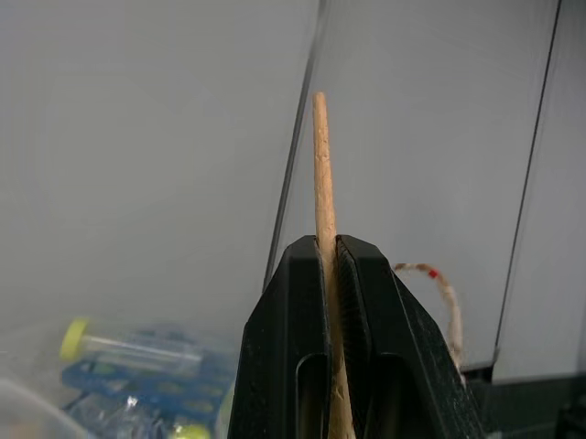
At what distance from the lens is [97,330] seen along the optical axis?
1.216 ft

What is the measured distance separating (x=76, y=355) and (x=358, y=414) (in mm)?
347

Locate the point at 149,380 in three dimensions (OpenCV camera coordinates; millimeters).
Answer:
(-133, 148, 331)

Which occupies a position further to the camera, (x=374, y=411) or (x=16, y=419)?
(x=16, y=419)

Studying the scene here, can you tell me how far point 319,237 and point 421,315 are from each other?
0.036 meters

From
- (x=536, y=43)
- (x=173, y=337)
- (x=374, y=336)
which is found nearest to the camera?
(x=374, y=336)

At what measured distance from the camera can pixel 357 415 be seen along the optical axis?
0.067 m

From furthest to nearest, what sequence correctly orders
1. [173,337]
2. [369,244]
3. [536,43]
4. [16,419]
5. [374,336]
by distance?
[536,43], [173,337], [16,419], [369,244], [374,336]

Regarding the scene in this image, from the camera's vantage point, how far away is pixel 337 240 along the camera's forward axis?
3.68 inches

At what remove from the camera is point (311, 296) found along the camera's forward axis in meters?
0.067

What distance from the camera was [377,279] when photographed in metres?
0.072

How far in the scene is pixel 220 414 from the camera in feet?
1.097

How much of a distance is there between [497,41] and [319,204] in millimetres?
946

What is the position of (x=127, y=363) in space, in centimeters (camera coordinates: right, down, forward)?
(-15.8, 13.6, 34.3)

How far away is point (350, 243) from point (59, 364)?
0.338 metres

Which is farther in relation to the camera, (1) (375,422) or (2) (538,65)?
(2) (538,65)

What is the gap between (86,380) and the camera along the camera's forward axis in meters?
0.308

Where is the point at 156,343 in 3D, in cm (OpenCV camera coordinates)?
(-14.9, 13.3, 39.0)

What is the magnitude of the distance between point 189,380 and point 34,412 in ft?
0.410

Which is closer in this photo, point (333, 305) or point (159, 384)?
point (333, 305)

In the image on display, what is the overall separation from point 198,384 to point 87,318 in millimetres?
144

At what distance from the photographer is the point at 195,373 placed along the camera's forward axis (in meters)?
0.369

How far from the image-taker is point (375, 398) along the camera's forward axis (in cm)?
6.2
